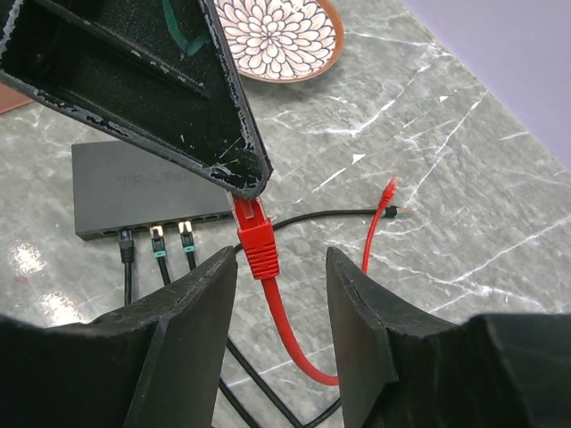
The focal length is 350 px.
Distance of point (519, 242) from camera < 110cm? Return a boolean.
True

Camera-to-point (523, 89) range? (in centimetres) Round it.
Roughly 54cm

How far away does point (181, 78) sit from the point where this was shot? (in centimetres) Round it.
Roughly 11cm

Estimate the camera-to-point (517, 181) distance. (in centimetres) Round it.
Roughly 51cm

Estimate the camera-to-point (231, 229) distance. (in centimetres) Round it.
Roughly 39cm

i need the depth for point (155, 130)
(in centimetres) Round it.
Roughly 11cm

